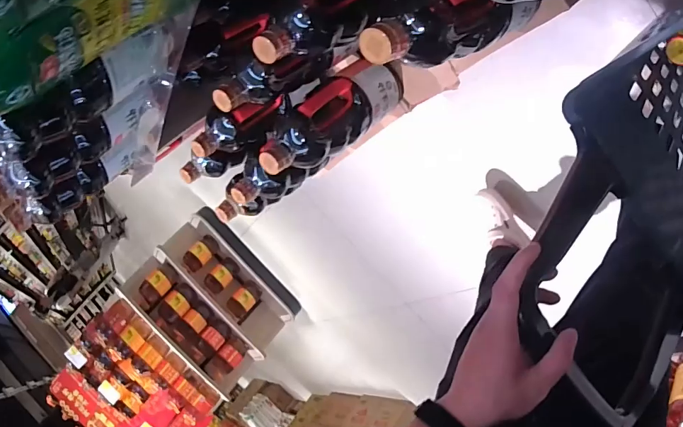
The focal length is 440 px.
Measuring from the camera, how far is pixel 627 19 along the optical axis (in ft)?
2.46

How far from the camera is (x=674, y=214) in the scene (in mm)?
448

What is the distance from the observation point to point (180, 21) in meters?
0.41

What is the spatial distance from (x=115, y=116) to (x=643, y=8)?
39.42 inches

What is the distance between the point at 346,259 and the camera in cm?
207.4

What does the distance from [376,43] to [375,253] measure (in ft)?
5.24

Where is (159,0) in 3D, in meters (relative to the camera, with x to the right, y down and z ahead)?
(-0.163, -0.187, 0.323)

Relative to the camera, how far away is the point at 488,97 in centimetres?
114.3

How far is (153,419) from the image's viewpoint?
7.567ft

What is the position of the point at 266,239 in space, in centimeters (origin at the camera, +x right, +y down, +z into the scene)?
(-42.9, 14.1, 245.4)

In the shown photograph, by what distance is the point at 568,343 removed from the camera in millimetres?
315

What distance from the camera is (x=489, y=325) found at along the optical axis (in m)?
0.33

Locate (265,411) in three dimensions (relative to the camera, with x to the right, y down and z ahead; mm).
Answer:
(-924, 2204, 4544)

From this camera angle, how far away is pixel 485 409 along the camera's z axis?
32.1 centimetres

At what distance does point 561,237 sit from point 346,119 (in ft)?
1.04
